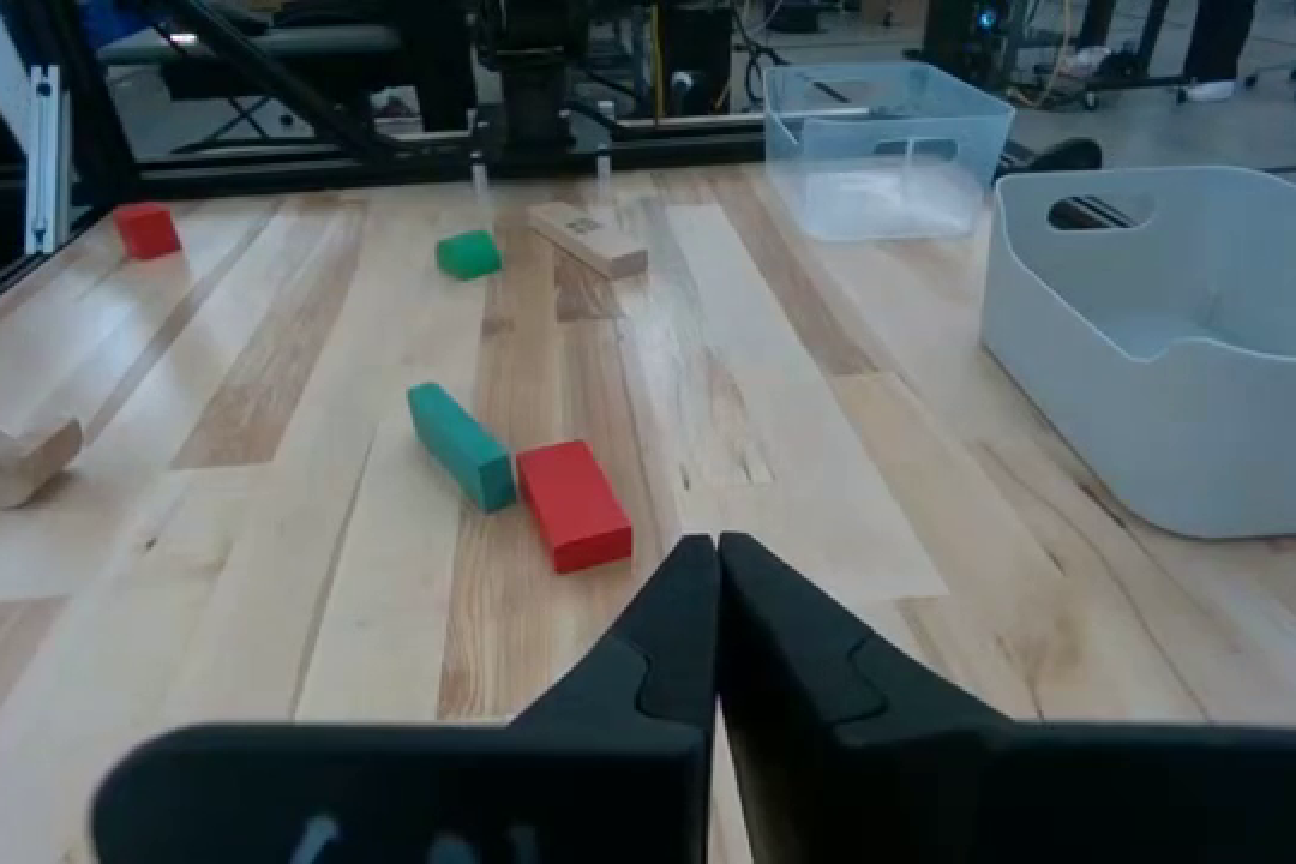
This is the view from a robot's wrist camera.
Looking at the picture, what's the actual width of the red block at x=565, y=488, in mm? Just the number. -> 31
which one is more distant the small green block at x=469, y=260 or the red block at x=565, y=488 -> small green block
